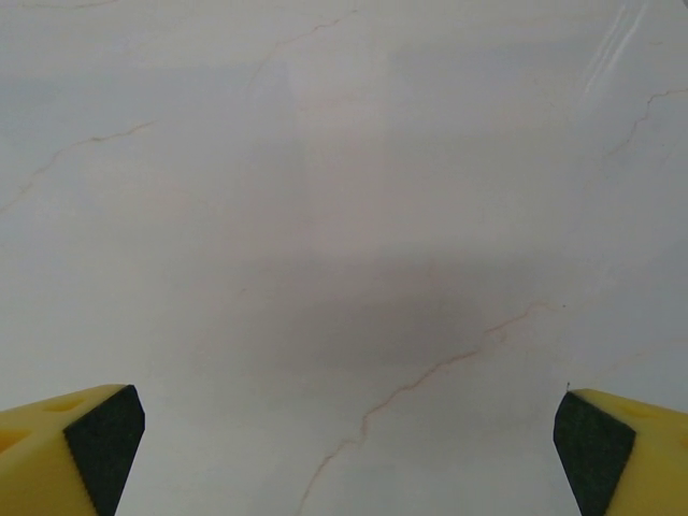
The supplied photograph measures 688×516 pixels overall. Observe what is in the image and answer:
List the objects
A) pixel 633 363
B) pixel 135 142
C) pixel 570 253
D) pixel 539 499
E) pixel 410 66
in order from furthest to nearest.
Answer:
pixel 410 66 → pixel 135 142 → pixel 570 253 → pixel 633 363 → pixel 539 499

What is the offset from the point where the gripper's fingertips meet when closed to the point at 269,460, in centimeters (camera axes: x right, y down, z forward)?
(-3.3, 5.6, 9.2)

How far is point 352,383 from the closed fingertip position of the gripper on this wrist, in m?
0.11

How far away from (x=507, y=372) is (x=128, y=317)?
19.4 centimetres

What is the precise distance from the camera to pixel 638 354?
20.1 cm

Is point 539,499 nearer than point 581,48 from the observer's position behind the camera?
Yes

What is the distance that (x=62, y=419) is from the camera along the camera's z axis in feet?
0.24

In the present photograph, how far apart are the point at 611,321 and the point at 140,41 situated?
386 millimetres

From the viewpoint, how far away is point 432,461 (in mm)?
183

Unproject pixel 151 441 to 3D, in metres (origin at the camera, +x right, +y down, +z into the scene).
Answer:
(-0.087, 0.084, 0.192)

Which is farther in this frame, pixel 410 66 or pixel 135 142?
pixel 410 66

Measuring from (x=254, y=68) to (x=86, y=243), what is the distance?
0.568 ft

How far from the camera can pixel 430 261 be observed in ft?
0.76

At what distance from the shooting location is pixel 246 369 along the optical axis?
0.21 m

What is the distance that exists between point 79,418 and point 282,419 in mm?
129

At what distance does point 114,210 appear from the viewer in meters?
0.26

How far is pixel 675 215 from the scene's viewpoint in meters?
0.24

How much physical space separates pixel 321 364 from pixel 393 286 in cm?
5.6

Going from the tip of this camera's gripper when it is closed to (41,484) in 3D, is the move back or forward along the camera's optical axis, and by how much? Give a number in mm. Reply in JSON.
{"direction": "back", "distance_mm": 28}

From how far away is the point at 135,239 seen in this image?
247mm

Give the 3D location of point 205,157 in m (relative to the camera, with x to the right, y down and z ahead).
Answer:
(-0.089, -0.066, 0.275)

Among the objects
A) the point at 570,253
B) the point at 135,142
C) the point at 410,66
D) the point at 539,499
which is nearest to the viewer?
the point at 539,499

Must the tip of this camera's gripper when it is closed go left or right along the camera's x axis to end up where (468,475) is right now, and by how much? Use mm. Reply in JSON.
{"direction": "right", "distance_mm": 53}

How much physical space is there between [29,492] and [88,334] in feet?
0.58

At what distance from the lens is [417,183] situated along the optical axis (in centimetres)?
25.7

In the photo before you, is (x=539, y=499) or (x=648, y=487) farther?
(x=539, y=499)

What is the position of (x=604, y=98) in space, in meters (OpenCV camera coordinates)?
(0.180, -0.109, 0.286)
